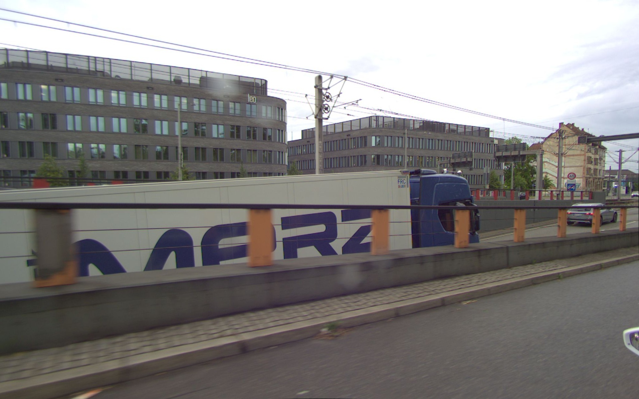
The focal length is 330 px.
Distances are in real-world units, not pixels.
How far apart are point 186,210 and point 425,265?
3.93 metres

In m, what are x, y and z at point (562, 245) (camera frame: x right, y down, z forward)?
(5.95, 1.03, 8.11)

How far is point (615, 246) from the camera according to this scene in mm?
9867

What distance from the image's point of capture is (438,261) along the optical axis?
18.5ft

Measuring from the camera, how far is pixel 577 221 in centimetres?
2369

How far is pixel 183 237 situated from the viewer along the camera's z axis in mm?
5006

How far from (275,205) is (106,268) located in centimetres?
263

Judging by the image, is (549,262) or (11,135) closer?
(549,262)

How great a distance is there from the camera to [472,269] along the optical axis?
6169mm

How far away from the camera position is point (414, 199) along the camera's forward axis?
7.92 meters

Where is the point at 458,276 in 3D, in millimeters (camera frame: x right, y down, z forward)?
(2471, 1292, 5916)

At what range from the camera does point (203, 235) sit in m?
5.17

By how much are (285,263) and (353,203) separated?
1.83m

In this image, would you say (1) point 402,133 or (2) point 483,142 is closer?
(1) point 402,133

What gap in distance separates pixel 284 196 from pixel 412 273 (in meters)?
2.53

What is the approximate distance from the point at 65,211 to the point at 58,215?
8 cm

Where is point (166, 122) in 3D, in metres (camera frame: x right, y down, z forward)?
(-23.12, -11.39, 48.75)

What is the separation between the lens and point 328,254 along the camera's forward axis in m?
6.42

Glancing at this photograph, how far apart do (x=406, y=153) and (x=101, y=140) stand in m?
53.7

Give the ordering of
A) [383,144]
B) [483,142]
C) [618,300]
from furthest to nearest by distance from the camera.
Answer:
[483,142]
[383,144]
[618,300]

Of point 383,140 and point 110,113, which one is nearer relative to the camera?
point 110,113

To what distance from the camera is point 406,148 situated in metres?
68.4

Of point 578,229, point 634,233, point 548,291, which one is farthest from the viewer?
point 578,229
